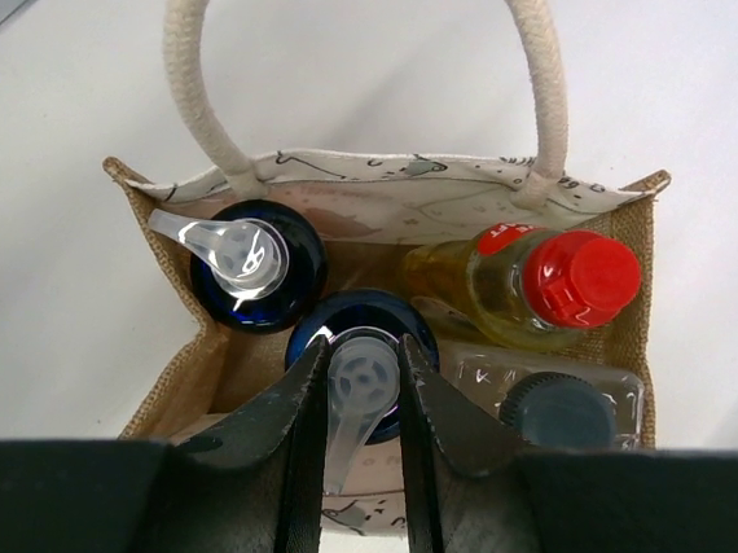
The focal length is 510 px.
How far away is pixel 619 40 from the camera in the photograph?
0.37 meters

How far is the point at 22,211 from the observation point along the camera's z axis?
0.34m

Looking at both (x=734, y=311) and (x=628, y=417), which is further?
(x=734, y=311)

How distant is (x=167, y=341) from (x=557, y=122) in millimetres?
272

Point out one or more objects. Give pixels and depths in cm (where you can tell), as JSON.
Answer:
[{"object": "blue-capped bottle", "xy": [351, 328]}, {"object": "canvas bag", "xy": [390, 194], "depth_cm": 23.4}, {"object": "red cap", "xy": [571, 277], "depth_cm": 14.1}, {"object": "dark cap", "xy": [556, 412], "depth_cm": 16.0}]

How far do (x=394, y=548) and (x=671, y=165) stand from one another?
12.93 inches

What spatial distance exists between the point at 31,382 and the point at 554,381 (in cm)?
32.2

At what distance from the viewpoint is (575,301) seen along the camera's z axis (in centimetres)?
14.2

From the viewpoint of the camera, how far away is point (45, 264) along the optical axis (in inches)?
13.08

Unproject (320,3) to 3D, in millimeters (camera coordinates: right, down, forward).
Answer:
(-34, -194, 357)

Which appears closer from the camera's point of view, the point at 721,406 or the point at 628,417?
the point at 628,417

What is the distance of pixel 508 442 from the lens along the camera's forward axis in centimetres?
7.6

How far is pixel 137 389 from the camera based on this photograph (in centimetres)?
32.8

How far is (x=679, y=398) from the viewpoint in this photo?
13.56 inches

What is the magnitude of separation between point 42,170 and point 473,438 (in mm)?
363

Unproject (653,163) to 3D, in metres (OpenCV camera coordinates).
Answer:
(0.205, -0.081, 0.359)

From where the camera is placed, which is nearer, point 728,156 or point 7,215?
point 7,215

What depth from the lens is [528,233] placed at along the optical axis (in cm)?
17.6
